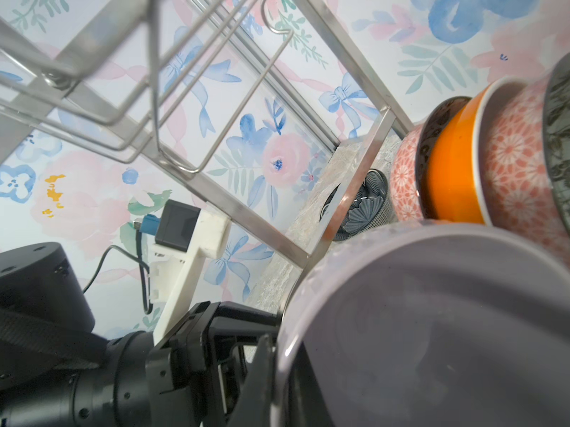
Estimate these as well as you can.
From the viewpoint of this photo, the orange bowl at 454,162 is 13.7 centimeters away.
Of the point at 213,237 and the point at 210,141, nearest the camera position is the point at 213,237.
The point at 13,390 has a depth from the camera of 14.0 centimeters.
